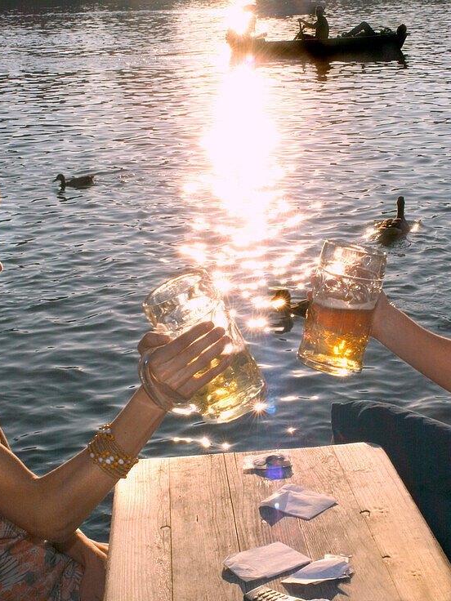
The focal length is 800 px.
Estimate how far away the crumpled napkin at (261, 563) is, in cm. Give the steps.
Opposite edges: (223, 564), (310, 559)
True size ≈ 29.6 cm
Size in the image = √((310 − 223)² + (564 − 559)²) = 87 px
Distance = focal length × true size / size in the image = 800 × 29.6 / 87 = 272.2 cm
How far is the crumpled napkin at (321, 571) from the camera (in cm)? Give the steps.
Opposite edges: (281, 581), (352, 568)
True size ≈ 23.6 cm
Size in the image = √((352 − 281)² + (581 − 568)²) = 72 px
Distance = focal length × true size / size in the image = 800 × 23.6 / 72 = 262.2 cm
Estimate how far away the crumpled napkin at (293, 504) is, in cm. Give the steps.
Opposite edges: (260, 505), (336, 500)
True size ≈ 29.1 cm
Size in the image = √((336 − 260)² + (505 − 500)²) = 76 px
Distance = focal length × true size / size in the image = 800 × 29.1 / 76 = 306.3 cm
